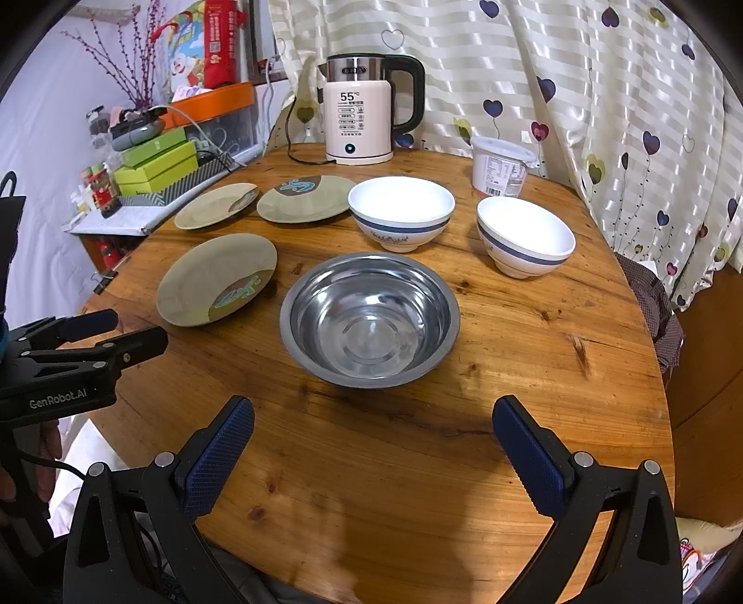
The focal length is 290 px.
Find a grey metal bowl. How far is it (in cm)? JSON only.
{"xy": [365, 319], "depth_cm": 24.5}
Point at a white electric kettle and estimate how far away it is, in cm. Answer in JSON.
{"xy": [360, 93], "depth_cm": 40.6}
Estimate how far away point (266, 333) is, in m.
0.240
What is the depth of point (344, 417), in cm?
18.9
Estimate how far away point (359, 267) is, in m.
0.245
